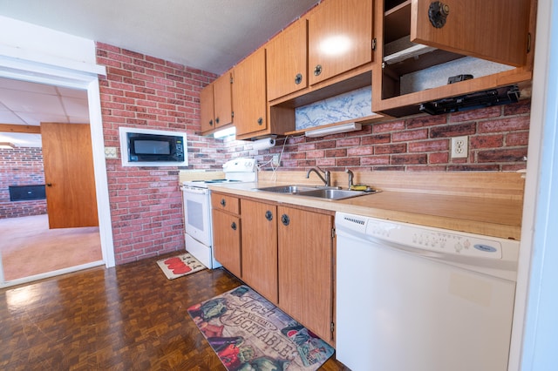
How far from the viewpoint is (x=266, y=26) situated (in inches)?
80.1

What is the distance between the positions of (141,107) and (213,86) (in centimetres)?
85

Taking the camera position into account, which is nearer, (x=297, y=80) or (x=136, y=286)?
(x=297, y=80)

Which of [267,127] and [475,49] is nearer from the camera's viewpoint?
[475,49]

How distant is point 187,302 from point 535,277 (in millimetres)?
1935

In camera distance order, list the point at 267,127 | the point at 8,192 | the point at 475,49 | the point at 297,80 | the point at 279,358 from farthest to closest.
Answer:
1. the point at 8,192
2. the point at 267,127
3. the point at 297,80
4. the point at 279,358
5. the point at 475,49

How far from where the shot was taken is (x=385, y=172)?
1.44 metres

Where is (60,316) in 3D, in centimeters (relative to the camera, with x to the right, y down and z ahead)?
(-156, 94, 157)

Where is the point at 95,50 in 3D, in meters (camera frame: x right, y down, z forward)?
(-1.86, -1.38, 2.22)

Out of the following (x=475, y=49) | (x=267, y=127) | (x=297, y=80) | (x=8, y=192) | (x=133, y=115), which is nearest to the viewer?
(x=475, y=49)

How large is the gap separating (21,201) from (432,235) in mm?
8597

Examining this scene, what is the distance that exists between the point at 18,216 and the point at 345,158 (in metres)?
8.10

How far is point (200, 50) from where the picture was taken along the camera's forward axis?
241cm

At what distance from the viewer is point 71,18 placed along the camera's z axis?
188 cm

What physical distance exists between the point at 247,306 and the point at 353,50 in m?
1.87

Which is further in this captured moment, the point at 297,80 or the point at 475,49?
the point at 297,80

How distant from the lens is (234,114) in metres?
2.25

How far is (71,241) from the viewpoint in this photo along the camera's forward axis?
328cm

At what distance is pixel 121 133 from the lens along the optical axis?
7.84 ft

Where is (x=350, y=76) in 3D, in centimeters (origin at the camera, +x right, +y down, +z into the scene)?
(44, -66, 133)

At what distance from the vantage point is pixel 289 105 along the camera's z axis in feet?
6.46

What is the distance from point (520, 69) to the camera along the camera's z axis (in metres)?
0.79

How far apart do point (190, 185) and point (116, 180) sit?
778 mm
